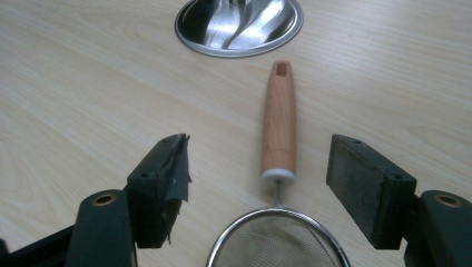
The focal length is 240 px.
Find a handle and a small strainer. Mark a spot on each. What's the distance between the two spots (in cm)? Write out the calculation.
Handle: at (279, 136), depth ≈ 16.5 cm
Small strainer: at (274, 237), depth ≈ 14.6 cm
Difference in the image plane ≈ 6.1 cm
Depth difference = 16.5 - 14.6 = 1.9 cm
Distance = √(difference in the image plane² + depth difference²) = √(6.1² + 1.9²) = 6.4 cm
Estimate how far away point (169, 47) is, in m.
0.259
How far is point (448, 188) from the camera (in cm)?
15.6
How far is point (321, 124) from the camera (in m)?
0.191
